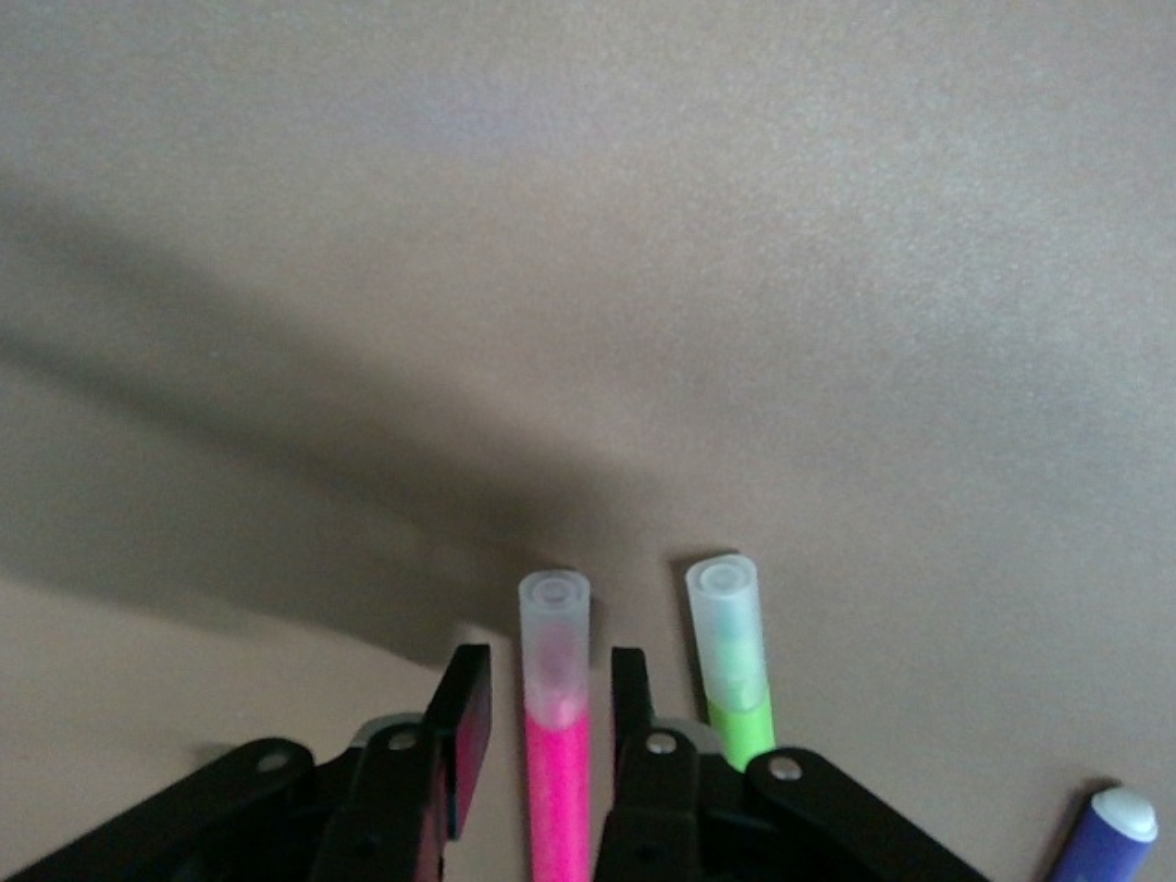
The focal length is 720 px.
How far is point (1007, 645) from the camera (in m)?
0.176
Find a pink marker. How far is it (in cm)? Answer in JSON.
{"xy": [557, 735], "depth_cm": 16.4}
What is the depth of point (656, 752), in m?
0.116
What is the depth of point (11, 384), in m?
0.133
